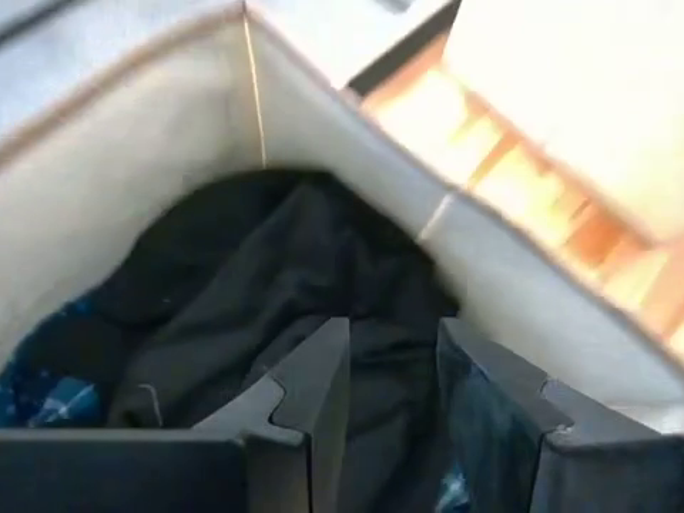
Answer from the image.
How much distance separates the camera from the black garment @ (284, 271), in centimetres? 24.9 centimetres
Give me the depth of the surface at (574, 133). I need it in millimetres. 432 millimetres
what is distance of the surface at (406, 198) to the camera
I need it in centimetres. 22.6 centimetres
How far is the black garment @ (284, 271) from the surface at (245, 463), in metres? 0.216 metres
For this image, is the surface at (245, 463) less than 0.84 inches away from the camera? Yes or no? no
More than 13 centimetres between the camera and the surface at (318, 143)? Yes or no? yes
